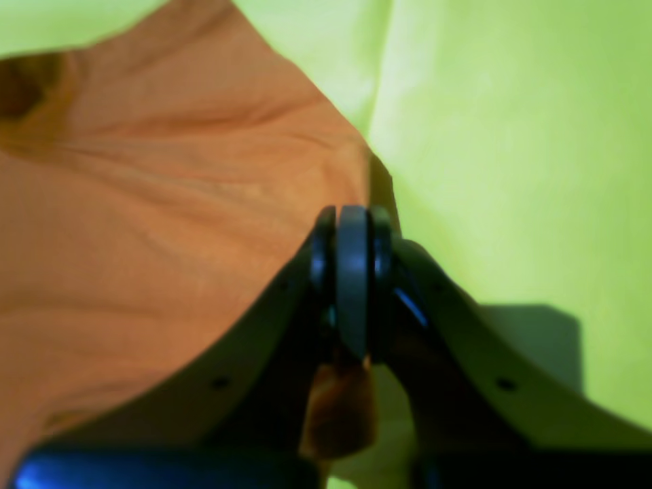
Query: From where this photo was taken, how far away is point (62, 225) in cm? No need to be exact. Spell it out.
Result: Sixteen centimetres
Query: Please report the distance between the lens and the yellow cloth @ (568, 170). [cm] No need to be exact. Spell it out.
Result: Sixteen centimetres
Query: Along the viewing direction, how far away is the T-shirt @ (93, 238) in cm? No need to be exact. Spell it out.
Result: Sixteen centimetres
Query: Not the pixel distance, the real one: how far is the T-shirt @ (93, 238) from the yellow cloth @ (568, 170) in cm? No need to be exact. Spell it out.
Result: Twenty-one centimetres
Query: What's the distance from my viewpoint to point (549, 358) in cm? No need to be exact. Spell it out.
Result: Fourteen centimetres
